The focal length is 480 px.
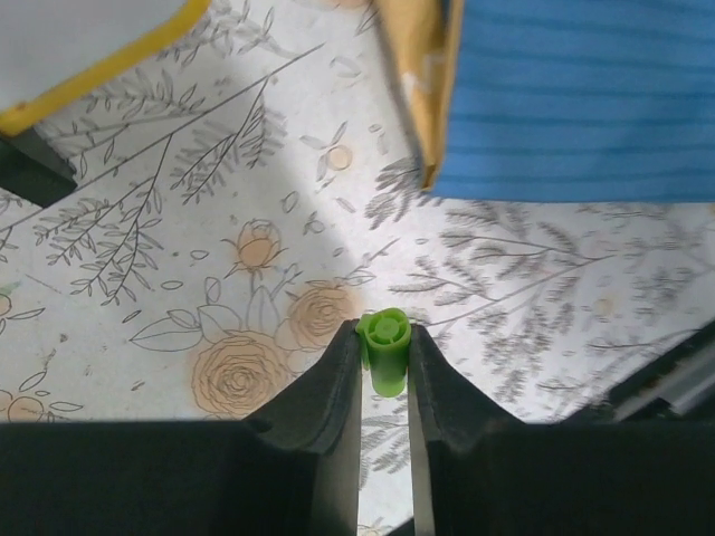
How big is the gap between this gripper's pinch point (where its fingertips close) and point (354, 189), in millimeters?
69

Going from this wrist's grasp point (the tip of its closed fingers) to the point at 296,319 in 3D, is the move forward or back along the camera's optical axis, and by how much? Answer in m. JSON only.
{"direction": "forward", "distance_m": 0.050}

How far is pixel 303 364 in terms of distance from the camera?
0.204 m

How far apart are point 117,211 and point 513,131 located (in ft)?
0.483

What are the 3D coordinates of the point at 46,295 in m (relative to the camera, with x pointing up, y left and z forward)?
(-0.010, 0.110, 0.179)

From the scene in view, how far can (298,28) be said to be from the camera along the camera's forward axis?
0.579ft

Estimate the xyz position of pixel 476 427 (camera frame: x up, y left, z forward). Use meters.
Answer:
(-0.024, -0.018, 0.072)

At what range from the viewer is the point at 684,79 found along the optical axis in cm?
19.9

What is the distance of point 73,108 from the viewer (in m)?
0.168

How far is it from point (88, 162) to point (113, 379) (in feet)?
0.265

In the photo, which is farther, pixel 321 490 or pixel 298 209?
pixel 298 209

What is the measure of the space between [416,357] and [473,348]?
0.379ft

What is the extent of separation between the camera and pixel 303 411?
8.1cm

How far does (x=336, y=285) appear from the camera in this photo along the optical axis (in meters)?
0.199

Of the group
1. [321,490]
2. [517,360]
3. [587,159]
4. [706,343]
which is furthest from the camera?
[706,343]

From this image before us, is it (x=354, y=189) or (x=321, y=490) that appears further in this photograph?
(x=354, y=189)

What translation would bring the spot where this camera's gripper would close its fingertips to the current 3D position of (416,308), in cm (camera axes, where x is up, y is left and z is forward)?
(0.3, -1.6, 6.0)

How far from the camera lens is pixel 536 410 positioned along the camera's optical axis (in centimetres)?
23.4

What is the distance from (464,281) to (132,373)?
140 millimetres

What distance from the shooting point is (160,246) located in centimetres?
18.3

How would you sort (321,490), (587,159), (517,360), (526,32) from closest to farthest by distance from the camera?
(321,490) < (526,32) < (587,159) < (517,360)

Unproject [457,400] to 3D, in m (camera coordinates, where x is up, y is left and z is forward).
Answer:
(-0.024, -0.018, 0.086)

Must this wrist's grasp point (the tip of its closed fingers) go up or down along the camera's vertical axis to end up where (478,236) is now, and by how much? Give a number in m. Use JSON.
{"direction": "up", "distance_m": 0.034}

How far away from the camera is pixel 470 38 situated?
0.163 meters

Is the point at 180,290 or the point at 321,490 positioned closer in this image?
the point at 321,490

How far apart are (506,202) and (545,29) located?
6.9cm

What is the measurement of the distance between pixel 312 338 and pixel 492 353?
8.5 cm
